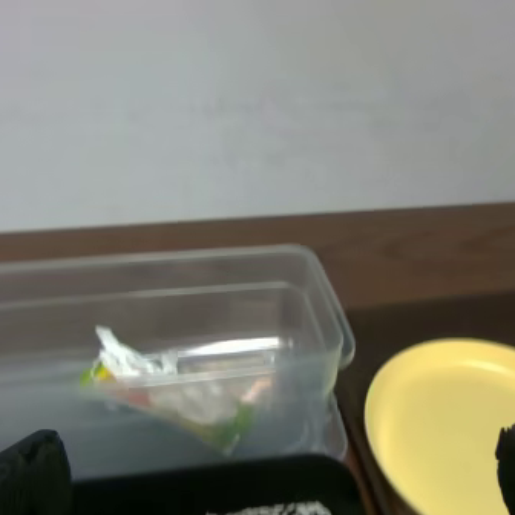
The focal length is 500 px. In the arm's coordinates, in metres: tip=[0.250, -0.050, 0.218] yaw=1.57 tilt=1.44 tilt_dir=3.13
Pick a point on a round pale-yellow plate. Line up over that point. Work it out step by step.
Round pale-yellow plate: at (457, 388)
Spot straight below the gripper: below the image
Offset right in the image ≈ 0.155 m
Offset up in the image ≈ 0.222 m
Image right, in the arm's axes = (cos(yaw), sin(yaw)) = (cos(1.57), sin(1.57)) = (0.001, 1.000)
Image up, in the arm's axes = (-sin(yaw), cos(yaw)) = (-1.000, 0.001)
Move = offset right · image right + offset up · image up = 0.155 · (0.001, 1.000) + 0.222 · (-1.000, 0.001) = (-0.222, 0.155) m
Goal = tip + move = (0.250, -0.050) + (-0.222, 0.155) = (0.028, 0.105) m
Length of the move = √((-0.222)² + 0.155²) = 0.271 m
Lined up to begin with (within 0.02 m)? 0.271 ≥ 0.02, so no
